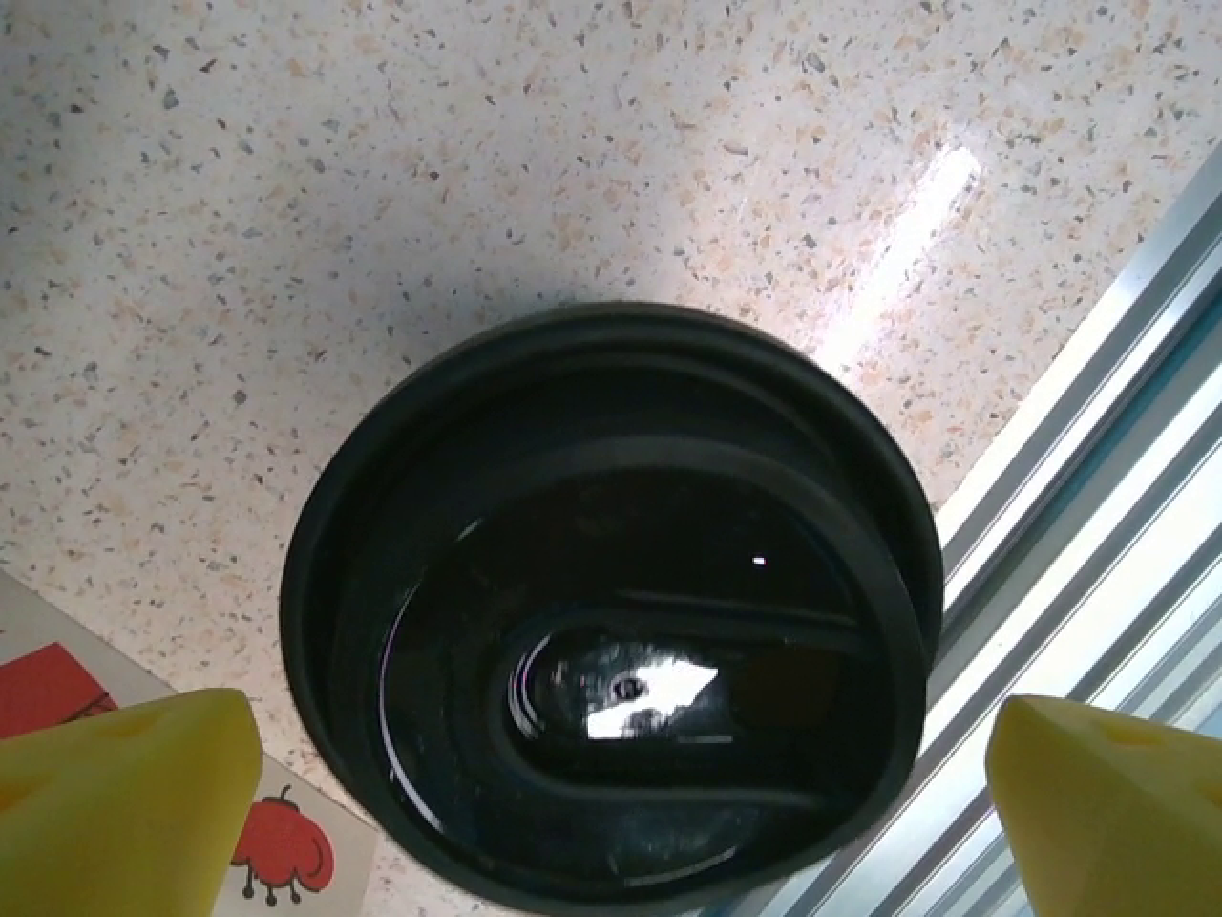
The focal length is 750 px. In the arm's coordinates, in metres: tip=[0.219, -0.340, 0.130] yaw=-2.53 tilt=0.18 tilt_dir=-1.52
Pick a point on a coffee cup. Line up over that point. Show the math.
Coffee cup: at (611, 612)
Spot straight below the gripper: (619, 720)
Offset right in the image ≈ -0.002 m
Offset up in the image ≈ 0.018 m
Image right, in the arm's axes = (cos(yaw), sin(yaw)) = (cos(-2.53), sin(-2.53)) = (-0.819, -0.574)
Image up, in the arm's axes = (-sin(yaw), cos(yaw)) = (0.574, -0.819)
Move = offset right × image right + offset up × image up = -0.002 × (-0.819, -0.574) + 0.018 × (0.574, -0.819) = (0.012, -0.014) m
New position = tip + move = (0.219, -0.340) + (0.012, -0.014) = (0.231, -0.354) m
Length of the move = √(0.012² + (-0.014)²) = 0.018 m
Lined up before the move (within 0.02 m)? 0.018 < 0.02, so yes
